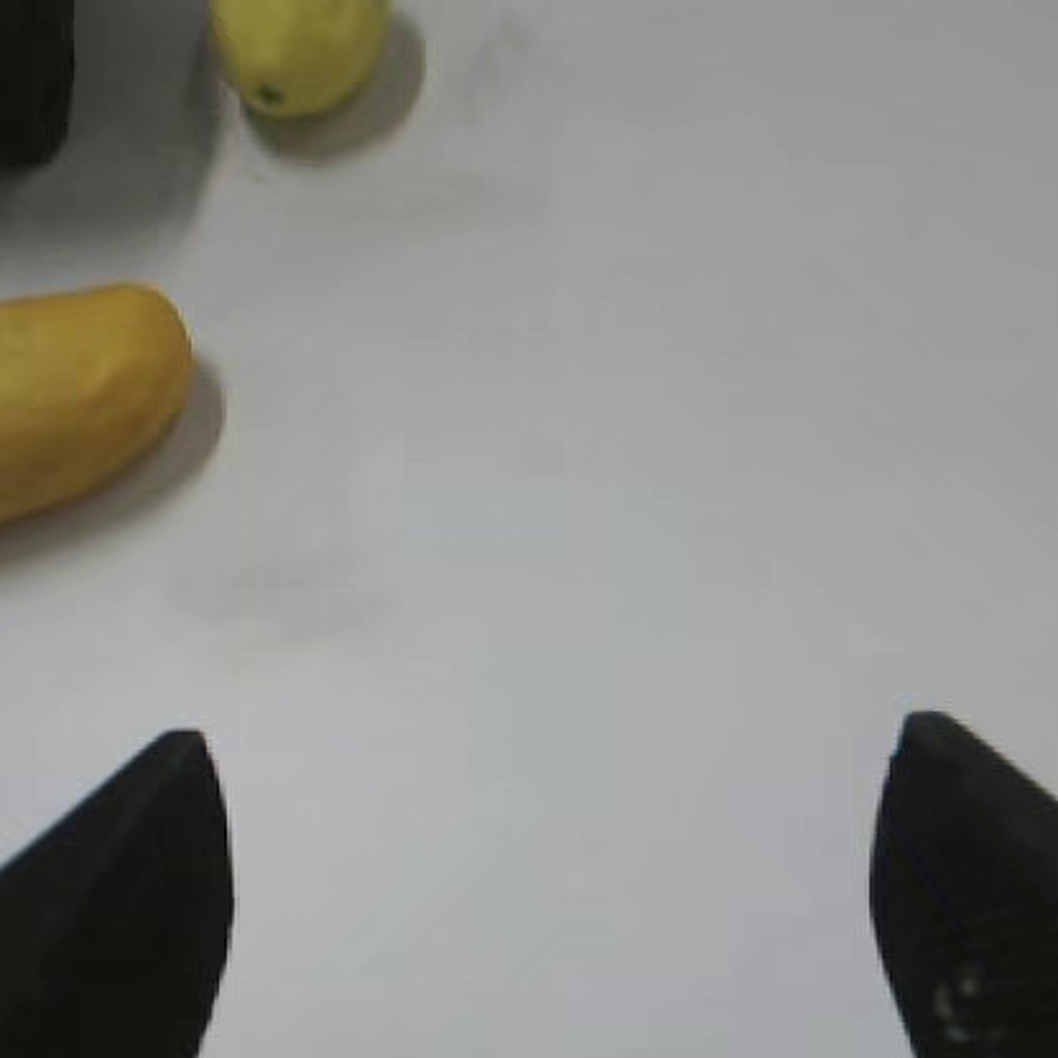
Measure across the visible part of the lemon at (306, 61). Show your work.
True size: about 5.1 cm
Edge pixels: (223, 61), (378, 61)
Apparent size = 378 - 223 = 155 px
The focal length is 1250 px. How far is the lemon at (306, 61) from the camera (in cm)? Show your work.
Depth = focal length * true size / apparent size = 1250 * 5.1 / 155 = 41.1 cm
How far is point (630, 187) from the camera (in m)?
0.44
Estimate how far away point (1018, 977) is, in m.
0.09
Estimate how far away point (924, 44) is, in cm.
47.5
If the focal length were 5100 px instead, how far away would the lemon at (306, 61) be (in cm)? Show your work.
Depth = focal length * true size / apparent size = 5100 * 5.1 / 155 = 167.8 cm
